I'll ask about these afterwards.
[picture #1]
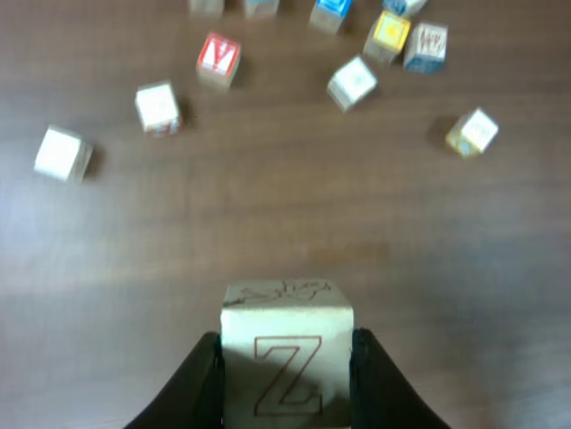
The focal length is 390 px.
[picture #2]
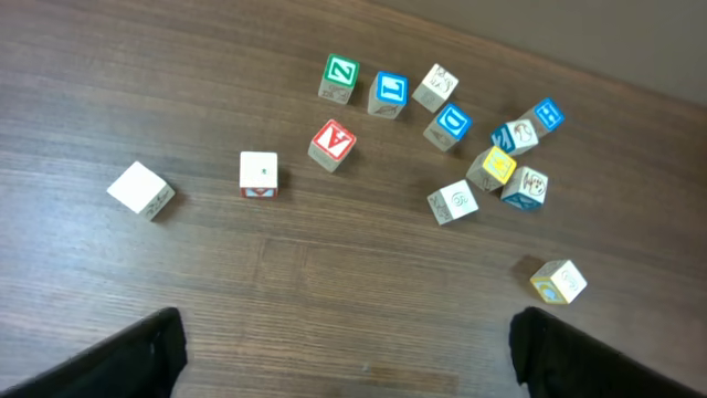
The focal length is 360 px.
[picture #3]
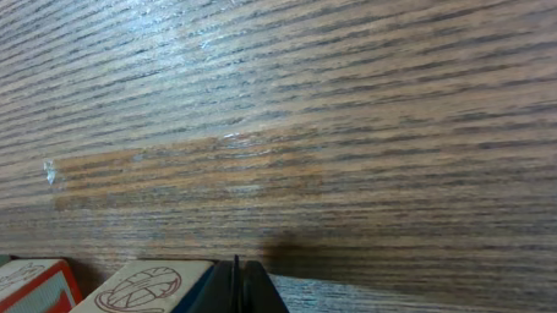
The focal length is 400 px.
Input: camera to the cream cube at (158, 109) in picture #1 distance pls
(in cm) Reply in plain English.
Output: Its depth is about 33 cm.
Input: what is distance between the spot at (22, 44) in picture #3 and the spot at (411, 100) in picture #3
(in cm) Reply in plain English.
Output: Roughly 11 cm.
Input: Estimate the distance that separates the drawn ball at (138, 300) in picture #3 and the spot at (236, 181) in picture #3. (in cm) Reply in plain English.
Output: Roughly 4 cm.
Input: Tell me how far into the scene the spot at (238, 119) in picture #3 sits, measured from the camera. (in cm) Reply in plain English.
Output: Roughly 9 cm.
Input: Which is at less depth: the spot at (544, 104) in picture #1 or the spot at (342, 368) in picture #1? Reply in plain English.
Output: The spot at (342, 368) in picture #1 is closer.
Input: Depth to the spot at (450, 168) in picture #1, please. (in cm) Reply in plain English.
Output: Approximately 39 cm.
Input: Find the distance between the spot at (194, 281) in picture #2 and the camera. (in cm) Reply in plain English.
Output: I'd say 29 cm.
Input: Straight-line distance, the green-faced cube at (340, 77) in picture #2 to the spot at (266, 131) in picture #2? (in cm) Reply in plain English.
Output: Looks like 8 cm.
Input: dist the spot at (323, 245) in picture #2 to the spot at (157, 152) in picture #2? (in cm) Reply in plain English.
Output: Somewhere around 16 cm.
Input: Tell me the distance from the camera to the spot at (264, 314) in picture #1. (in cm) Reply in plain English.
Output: Maybe 8 cm.
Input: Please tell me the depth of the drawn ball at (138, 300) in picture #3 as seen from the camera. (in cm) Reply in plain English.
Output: 9 cm, roughly.
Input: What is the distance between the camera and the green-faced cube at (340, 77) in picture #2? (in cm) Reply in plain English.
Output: That's 33 cm.
